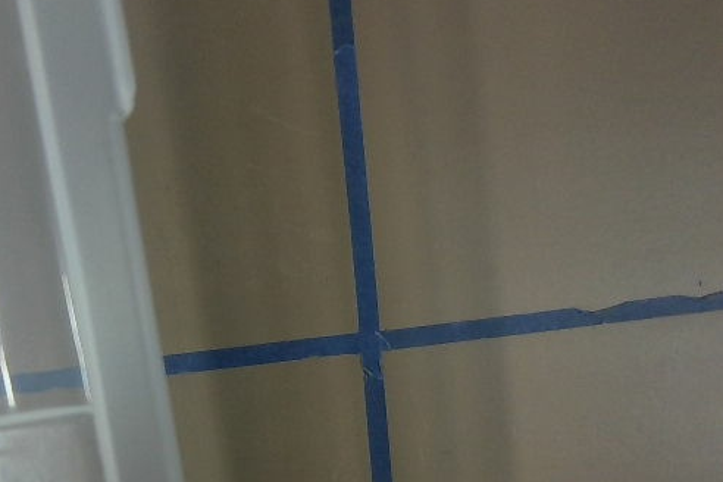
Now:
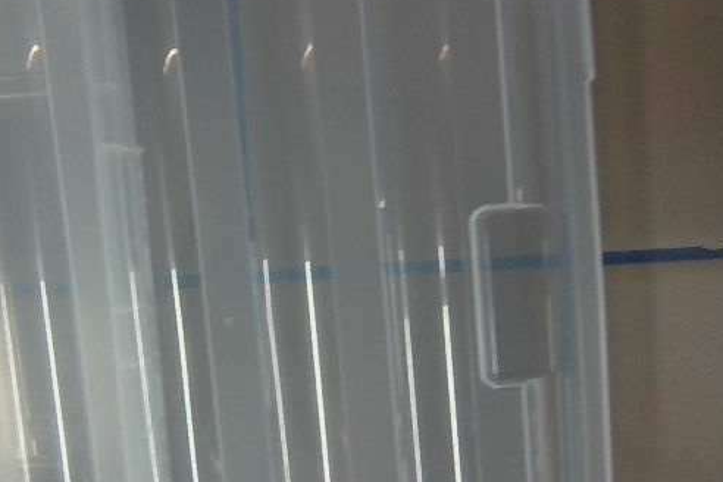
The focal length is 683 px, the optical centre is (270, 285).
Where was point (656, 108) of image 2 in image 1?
[494, 97]
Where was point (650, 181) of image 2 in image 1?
[491, 213]
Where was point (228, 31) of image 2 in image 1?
out of view
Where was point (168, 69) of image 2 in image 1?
out of view
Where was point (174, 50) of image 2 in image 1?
out of view
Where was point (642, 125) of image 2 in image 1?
[475, 126]
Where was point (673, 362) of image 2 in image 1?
[540, 479]
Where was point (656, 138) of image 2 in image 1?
[497, 146]
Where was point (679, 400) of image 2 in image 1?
out of view
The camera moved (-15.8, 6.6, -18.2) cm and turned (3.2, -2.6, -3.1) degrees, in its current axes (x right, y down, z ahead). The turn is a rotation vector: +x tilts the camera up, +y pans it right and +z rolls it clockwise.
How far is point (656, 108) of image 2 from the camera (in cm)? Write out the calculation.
In image 1: (494, 97)
Lens distortion: small
With the camera's turn undone = (494, 97) rotated by (-3.2, 2.6, 3.1) degrees = (535, 148)
Disparity in x = 535 − 656 = -121 px
Pixels from centre = 535 − 270 = 265 px
Depth = (focal length × move right − pixels from centre × move ahead) ÷ disparity = (683 × (-15.8) − 265 × (-18.2)) ÷ (-121) = (-10791.4 − (-4823)) ÷ (-121) = -5968.4 ÷ (-121) = 49.3 cm
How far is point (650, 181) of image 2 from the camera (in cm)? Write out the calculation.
In image 1: (491, 213)
Lens distortion: small
With the camera's turn undone = (491, 213) rotated by (-3.2, 2.6, 3.1) degrees = (527, 264)
Disparity in x = 527 − 650 = -123 px
Pixels from centre = 527 − 270 = 257 px
Depth = (focal length × move right − pixels from centre × move ahead) ÷ disparity = (683 × (-15.8) − 257 × (-18.2)) ÷ (-123) = (-10791.4 − (-4677.4)) ÷ (-123) = -6114 ÷ (-123) = 49.7 cm
